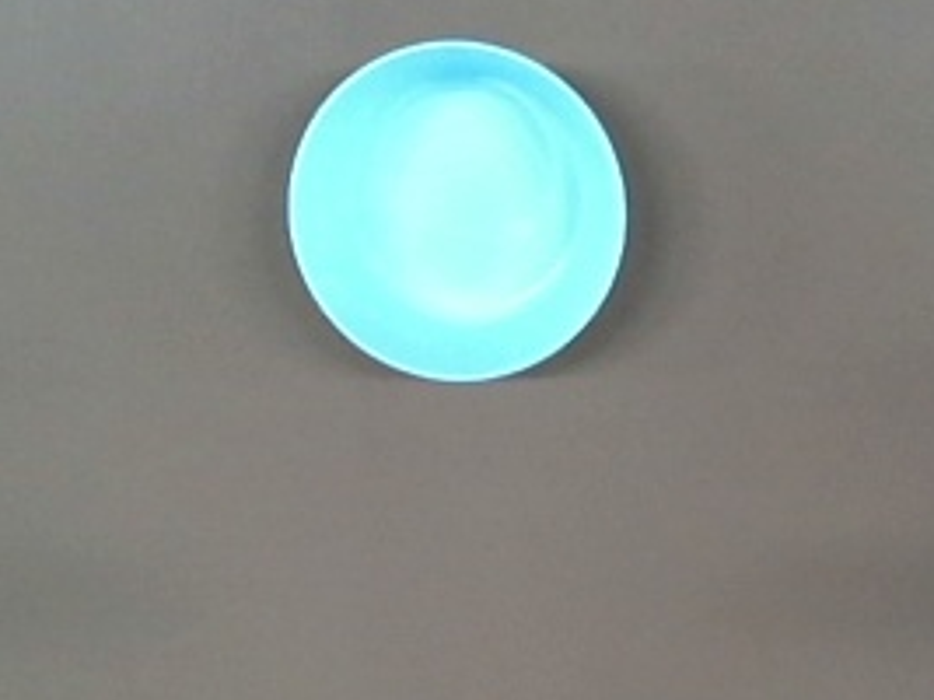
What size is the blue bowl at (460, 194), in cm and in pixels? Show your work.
Actual size ≈ 12.1 cm
Edge pixels: (458, 43), (458, 379)
Apparent size = 379 - 43 = 336 px
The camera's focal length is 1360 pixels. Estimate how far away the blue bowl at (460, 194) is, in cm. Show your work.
Depth = focal length * actual size / apparent size = 1360 * 12.1 / 336 = 49.0 cm
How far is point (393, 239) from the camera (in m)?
0.520
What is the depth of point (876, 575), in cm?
56.4
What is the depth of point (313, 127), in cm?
48.1
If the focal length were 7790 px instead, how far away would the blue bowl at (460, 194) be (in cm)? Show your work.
Depth = focal length * actual size / apparent size = 7790 * 12.1 / 336 = 280.5 cm
